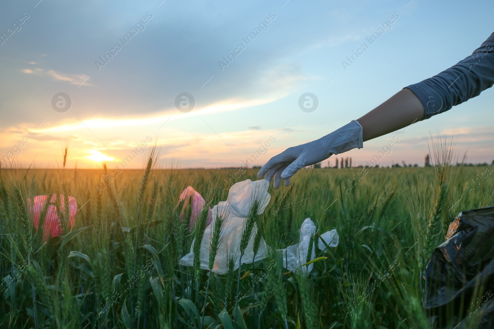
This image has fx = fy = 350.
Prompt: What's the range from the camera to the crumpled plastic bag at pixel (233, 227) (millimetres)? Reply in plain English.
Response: In this image, the depth of the crumpled plastic bag at pixel (233, 227) is roughly 798 mm.

